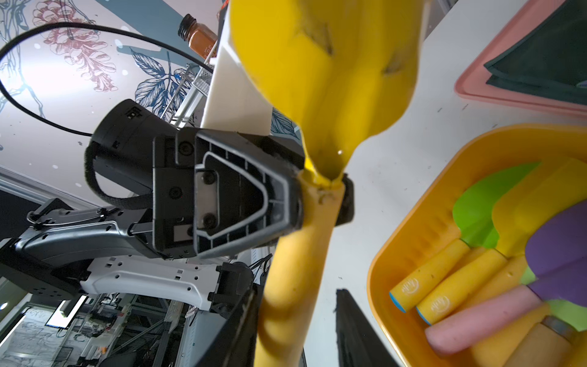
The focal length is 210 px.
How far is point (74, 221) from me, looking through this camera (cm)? 23.2 centimetres.
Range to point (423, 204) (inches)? 9.5 inches.
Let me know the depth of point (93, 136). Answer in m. 0.139 metres.
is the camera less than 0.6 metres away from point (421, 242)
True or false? True.
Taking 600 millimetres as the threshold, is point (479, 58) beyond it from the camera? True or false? False.
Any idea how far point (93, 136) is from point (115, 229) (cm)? 11.7 centimetres.
